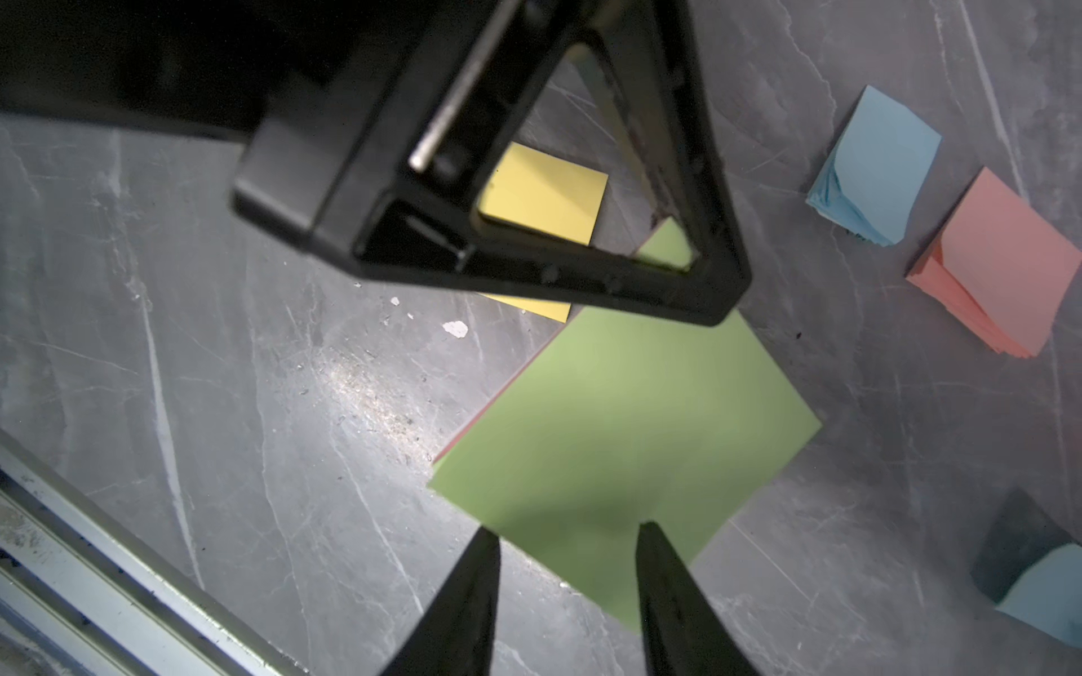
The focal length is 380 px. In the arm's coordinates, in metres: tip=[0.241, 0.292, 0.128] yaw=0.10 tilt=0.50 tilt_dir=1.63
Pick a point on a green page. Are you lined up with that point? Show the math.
Green page: at (651, 416)
Going straight down, the gripper lands at: (560, 545)
Offset right in the picture ≈ 0.021 m
Offset up in the picture ≈ 0.031 m
Picture right, in the arm's axes = (cos(yaw), sin(yaw)) = (cos(0.10), sin(0.10)) = (0.995, 0.100)
Picture up, in the arm's axes = (-sin(yaw), cos(yaw)) = (-0.100, 0.995)
Move = offset right × picture right + offset up × picture up = 0.021 × (0.995, 0.100) + 0.031 × (-0.100, 0.995) = (0.018, 0.033) m
Target = tip + move = (0.241, 0.292) + (0.018, 0.033) = (0.259, 0.325) m
Distance to move = √(0.018² + 0.033²) = 0.038 m
Lined up (within 0.02 m)? 0.038 ≥ 0.02, so no
